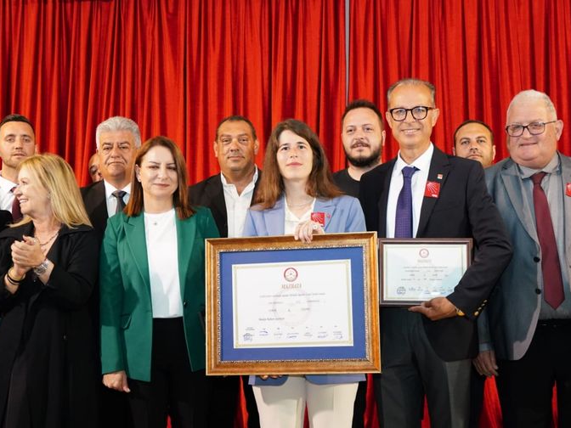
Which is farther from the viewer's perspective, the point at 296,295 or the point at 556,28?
the point at 556,28

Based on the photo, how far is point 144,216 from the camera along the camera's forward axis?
3197 mm

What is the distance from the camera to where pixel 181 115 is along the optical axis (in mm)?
5471

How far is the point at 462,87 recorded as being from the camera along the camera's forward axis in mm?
5231

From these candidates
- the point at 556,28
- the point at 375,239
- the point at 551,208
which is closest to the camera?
the point at 375,239

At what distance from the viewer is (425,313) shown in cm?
271

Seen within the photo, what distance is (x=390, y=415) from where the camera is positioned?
9.35ft

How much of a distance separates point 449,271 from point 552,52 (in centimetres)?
307

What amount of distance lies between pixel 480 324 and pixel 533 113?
1.06 meters

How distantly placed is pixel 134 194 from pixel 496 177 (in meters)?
1.72

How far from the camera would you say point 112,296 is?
3.06 m

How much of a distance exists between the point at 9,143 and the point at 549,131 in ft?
10.4

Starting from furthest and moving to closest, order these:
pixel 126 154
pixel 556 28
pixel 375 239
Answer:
pixel 556 28 → pixel 126 154 → pixel 375 239

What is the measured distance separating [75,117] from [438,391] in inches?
158

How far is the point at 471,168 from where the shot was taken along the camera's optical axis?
9.80 feet

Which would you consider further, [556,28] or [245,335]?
[556,28]

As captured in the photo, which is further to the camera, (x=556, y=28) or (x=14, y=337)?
(x=556, y=28)

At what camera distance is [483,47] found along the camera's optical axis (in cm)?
524

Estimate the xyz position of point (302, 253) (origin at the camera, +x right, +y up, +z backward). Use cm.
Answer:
(7, -15, -273)

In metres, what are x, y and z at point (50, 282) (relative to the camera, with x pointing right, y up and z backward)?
(-0.99, -0.29, -2.92)

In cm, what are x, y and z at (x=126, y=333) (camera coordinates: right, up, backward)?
(-69, -52, -302)

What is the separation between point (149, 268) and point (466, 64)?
324 centimetres

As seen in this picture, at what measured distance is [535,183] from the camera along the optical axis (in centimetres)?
330
